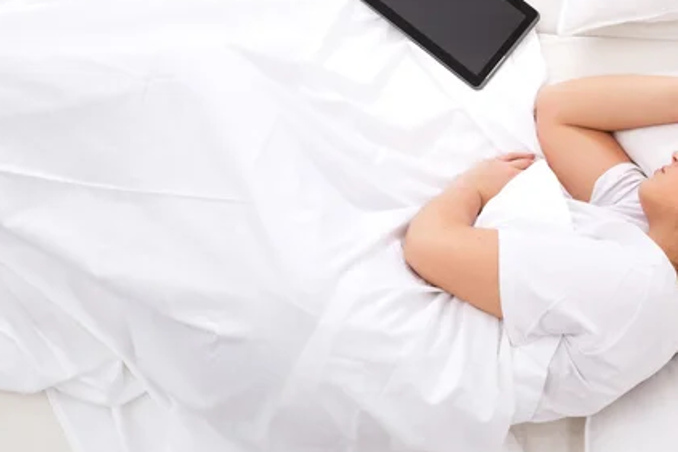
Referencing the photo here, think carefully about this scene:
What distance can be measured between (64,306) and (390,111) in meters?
0.47

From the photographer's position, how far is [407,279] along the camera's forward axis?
1.03 m

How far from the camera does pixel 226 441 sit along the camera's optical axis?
3.42 ft

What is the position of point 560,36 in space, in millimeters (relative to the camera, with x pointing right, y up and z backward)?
(320, 275, -1224)

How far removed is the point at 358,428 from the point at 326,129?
36 cm

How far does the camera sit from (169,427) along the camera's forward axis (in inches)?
41.7

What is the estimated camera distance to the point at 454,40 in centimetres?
118

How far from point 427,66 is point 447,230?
268mm

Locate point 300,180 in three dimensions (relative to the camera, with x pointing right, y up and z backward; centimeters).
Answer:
(-5, 5, -102)

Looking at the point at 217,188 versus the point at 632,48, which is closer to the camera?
the point at 217,188

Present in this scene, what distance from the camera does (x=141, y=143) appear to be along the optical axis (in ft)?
3.29

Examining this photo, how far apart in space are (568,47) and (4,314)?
831 millimetres

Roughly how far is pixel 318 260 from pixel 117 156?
10.2 inches

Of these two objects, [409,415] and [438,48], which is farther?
[438,48]

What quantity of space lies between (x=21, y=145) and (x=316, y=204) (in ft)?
1.13

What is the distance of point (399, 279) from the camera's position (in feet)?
3.35

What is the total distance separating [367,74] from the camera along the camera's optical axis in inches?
44.7

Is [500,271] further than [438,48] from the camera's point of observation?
No

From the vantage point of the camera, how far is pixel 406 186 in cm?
111

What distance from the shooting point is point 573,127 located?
113 centimetres

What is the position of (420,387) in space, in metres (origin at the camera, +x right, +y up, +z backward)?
(0.09, -0.18, -0.97)
